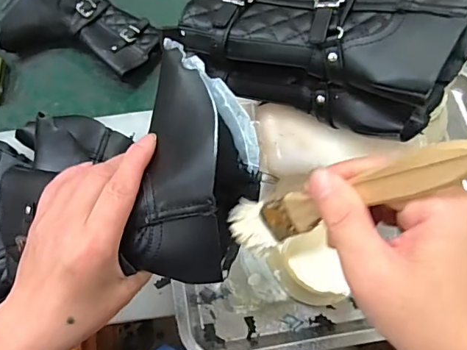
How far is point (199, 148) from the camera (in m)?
0.260
